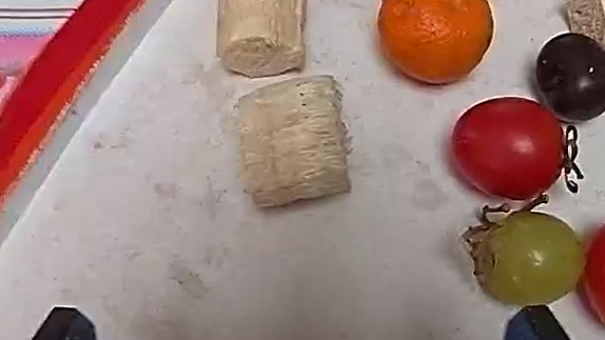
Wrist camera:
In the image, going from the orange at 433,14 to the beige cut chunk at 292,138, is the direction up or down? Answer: down
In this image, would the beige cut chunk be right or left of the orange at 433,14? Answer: left
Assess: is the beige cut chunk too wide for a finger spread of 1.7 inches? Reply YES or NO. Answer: NO
